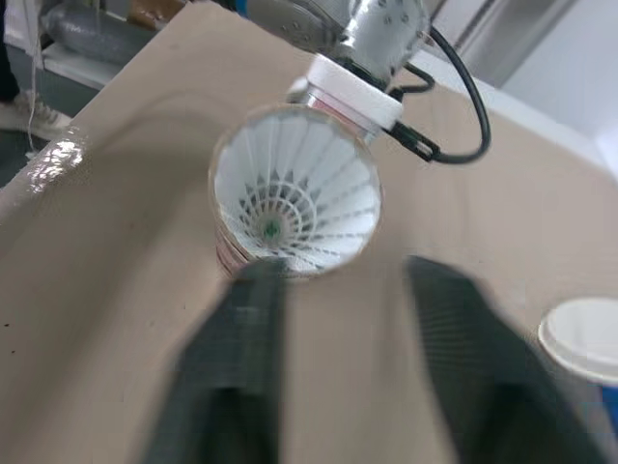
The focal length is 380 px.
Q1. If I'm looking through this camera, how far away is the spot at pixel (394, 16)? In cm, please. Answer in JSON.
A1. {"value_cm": 22.4}

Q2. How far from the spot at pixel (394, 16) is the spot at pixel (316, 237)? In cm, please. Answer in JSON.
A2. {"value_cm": 14.0}

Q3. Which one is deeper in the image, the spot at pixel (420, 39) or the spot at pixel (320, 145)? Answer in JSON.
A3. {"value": "spot at pixel (420, 39)"}

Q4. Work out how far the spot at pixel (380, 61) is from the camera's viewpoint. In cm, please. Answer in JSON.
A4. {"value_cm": 23.0}

